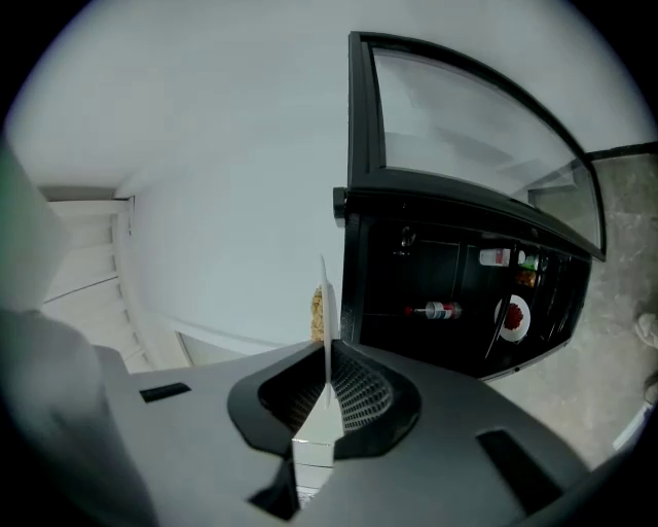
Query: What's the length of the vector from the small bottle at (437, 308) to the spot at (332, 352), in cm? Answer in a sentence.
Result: The distance separating the small bottle at (437, 308) and the spot at (332, 352) is roughly 51.9 cm.
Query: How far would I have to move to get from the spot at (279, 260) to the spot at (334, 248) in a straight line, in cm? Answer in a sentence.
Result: The estimated distance from the spot at (334, 248) to the spot at (279, 260) is 22.1 cm.
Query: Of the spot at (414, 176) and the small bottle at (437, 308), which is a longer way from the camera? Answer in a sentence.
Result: Out of the spot at (414, 176) and the small bottle at (437, 308), the one further from the camera is the small bottle at (437, 308).
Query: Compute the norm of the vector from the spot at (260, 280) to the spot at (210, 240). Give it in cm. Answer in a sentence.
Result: The estimated distance from the spot at (210, 240) to the spot at (260, 280) is 30.8 cm.
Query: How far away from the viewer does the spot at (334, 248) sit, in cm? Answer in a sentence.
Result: The camera is separated from the spot at (334, 248) by 55.4 cm.
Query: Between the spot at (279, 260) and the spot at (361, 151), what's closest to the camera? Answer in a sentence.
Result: Measured from the camera, the closer of the spot at (279, 260) and the spot at (361, 151) is the spot at (361, 151).
